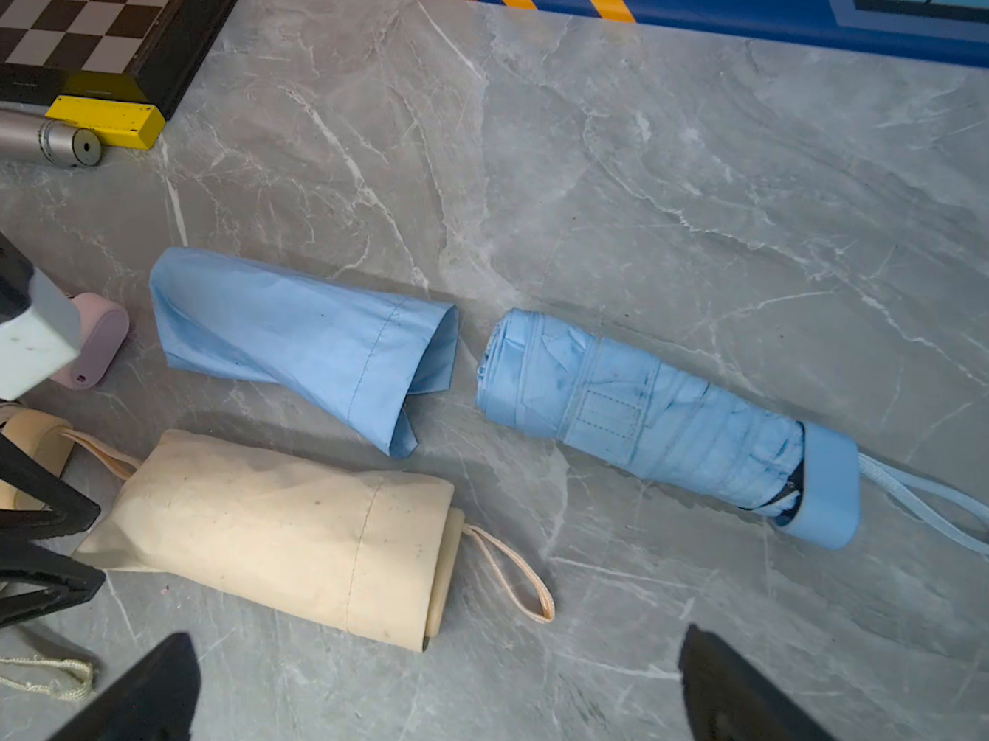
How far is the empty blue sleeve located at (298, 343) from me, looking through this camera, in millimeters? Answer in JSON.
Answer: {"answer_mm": 262}
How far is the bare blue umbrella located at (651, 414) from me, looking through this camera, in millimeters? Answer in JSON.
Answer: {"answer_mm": 230}
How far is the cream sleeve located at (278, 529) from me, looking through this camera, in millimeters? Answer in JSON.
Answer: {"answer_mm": 232}
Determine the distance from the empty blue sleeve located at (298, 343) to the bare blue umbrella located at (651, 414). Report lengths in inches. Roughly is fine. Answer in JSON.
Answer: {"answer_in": 7}
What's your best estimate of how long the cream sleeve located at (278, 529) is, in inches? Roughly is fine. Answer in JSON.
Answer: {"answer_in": 6}
